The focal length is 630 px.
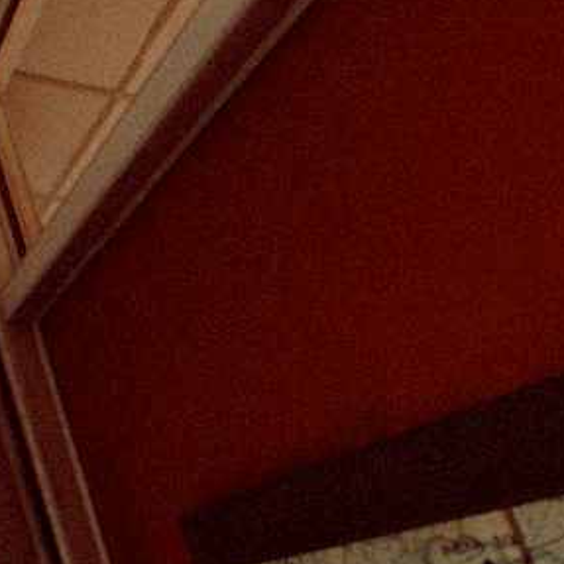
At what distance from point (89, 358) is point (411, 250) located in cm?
78

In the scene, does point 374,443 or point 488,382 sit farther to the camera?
point 374,443

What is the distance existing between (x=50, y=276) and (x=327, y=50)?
710mm

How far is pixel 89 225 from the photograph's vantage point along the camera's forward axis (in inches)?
43.4

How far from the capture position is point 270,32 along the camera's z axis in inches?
32.8

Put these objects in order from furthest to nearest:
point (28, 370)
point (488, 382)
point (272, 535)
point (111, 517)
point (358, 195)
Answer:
point (28, 370) > point (111, 517) > point (272, 535) > point (358, 195) > point (488, 382)

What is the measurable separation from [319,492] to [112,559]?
699 mm

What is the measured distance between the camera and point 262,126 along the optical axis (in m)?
0.87

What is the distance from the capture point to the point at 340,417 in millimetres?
775

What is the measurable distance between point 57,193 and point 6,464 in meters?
1.21

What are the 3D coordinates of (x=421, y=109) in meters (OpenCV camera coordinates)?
(0.15, -0.17, 0.69)

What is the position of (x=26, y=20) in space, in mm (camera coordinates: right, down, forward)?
(-535, -527, 1454)

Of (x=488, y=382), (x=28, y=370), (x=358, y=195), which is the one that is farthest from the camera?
(x=28, y=370)

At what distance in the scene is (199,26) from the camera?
0.85 m

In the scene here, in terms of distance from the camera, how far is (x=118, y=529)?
1198mm

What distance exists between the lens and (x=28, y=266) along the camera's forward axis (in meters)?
1.27

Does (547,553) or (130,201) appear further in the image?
(130,201)

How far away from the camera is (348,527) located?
2.35 feet

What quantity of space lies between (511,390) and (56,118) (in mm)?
1675

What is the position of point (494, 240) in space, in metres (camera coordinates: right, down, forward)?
(0.21, -0.03, 0.63)

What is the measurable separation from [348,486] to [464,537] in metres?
0.15

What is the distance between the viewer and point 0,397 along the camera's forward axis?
1315 millimetres

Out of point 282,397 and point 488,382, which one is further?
point 282,397
